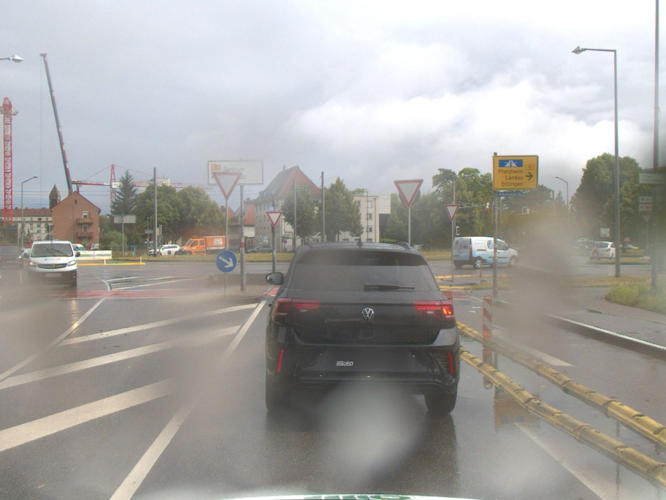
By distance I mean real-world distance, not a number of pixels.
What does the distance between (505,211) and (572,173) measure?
12.3 m

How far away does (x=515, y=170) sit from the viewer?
22.5 metres

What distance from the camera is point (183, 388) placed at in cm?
720

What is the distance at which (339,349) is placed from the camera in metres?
5.61

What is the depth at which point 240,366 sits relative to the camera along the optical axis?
563 cm

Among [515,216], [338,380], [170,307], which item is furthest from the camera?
[170,307]

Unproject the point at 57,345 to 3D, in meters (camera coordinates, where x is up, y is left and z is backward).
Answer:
(-1.50, 4.52, -10.98)

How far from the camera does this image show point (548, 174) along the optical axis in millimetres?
22320

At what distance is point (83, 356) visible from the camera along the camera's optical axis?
964cm

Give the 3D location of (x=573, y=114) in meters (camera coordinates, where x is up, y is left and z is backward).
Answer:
(4.16, -7.72, -21.73)

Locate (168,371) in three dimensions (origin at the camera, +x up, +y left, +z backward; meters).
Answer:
(-1.43, 2.03, -8.28)

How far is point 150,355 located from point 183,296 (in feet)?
40.2

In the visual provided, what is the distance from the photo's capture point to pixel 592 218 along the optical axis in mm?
21958

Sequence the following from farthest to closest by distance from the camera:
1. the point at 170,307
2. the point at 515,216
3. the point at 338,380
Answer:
the point at 170,307 → the point at 515,216 → the point at 338,380

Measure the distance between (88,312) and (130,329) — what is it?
421cm

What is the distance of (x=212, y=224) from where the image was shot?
17.9 metres

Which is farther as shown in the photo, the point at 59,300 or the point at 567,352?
the point at 59,300

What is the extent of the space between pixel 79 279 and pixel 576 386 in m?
25.5

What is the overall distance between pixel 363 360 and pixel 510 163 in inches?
714

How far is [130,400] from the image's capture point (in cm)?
667

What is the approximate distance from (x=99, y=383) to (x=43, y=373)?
144 centimetres

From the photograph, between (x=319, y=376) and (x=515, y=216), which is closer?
(x=319, y=376)

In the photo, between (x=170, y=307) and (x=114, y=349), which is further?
(x=170, y=307)
